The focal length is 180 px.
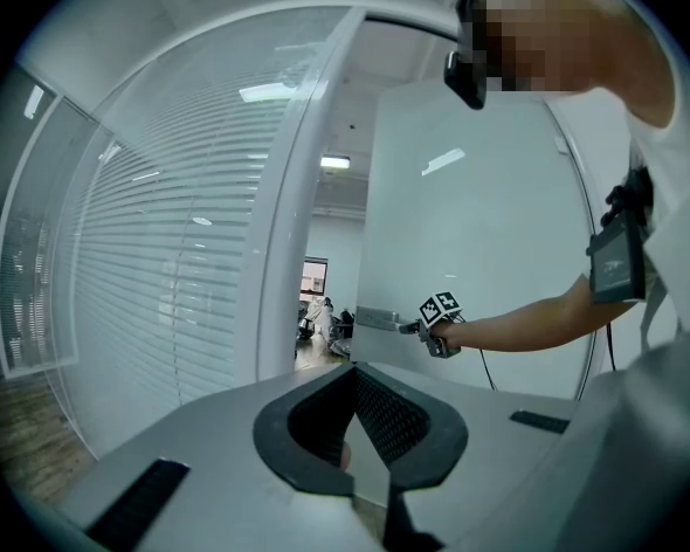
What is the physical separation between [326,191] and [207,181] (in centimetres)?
397.3

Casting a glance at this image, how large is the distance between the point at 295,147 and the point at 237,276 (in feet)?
0.666

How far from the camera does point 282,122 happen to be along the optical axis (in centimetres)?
23.2

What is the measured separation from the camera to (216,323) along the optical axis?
0.224 metres

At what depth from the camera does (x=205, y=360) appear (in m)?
0.224

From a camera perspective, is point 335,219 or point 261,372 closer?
point 261,372

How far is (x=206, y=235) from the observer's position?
0.229m

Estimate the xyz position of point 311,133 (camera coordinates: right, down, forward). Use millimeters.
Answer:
(-52, -218, 228)

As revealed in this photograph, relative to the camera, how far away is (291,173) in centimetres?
21.8

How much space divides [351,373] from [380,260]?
69.1 cm

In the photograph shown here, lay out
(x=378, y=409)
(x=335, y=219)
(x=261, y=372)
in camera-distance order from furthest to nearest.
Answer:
1. (x=335, y=219)
2. (x=261, y=372)
3. (x=378, y=409)

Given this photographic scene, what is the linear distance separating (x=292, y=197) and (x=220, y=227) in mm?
122

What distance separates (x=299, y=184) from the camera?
0.219 metres

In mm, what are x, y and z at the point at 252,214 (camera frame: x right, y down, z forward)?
(-128, -85, 222)

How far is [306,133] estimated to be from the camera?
0.739 feet

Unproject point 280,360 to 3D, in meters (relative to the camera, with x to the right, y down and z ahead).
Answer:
(-0.084, 0.109, 0.207)

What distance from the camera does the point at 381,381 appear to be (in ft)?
0.263

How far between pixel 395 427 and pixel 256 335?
0.655 ft

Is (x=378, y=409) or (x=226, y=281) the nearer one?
(x=378, y=409)

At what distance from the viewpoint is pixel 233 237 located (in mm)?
228

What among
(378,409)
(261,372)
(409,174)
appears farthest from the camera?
(409,174)

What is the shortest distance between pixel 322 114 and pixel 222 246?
0.267m

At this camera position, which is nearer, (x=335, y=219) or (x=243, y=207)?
(x=243, y=207)
